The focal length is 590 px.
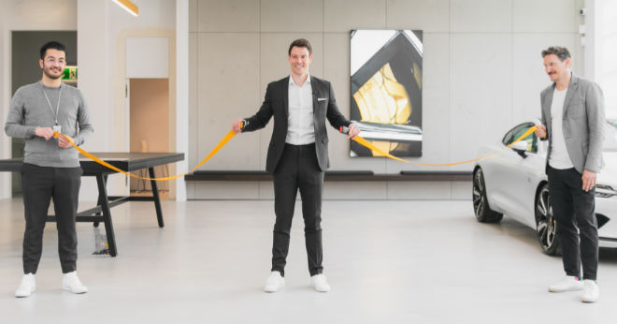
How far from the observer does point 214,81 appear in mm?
9398

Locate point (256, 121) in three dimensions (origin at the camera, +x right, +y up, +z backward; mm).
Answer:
(-347, 272, -3961)

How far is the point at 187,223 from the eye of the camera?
22.6 ft

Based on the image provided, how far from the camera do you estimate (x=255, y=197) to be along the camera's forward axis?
30.8 ft

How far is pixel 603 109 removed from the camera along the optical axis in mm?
3578

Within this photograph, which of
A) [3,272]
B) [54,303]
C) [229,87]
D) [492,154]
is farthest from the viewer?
[229,87]

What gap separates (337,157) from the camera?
9.46 m

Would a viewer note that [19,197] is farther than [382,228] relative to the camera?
Yes

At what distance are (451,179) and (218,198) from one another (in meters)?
3.68

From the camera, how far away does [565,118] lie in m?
3.63

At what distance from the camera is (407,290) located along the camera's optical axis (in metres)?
3.82

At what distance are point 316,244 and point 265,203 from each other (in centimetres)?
505

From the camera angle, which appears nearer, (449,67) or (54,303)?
(54,303)

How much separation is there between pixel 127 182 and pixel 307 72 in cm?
662

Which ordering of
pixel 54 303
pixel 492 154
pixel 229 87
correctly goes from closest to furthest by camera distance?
pixel 54 303 → pixel 492 154 → pixel 229 87

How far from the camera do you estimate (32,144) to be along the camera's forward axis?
3.63m

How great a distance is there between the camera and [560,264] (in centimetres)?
458

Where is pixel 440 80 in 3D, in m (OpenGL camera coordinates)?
(2.12, 1.31, -9.48)

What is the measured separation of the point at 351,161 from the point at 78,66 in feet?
14.9

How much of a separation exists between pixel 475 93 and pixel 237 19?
398cm

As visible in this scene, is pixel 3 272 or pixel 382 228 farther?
pixel 382 228

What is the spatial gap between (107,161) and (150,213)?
3065 millimetres

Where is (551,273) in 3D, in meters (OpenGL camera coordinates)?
(1.76, -0.81, -4.28)
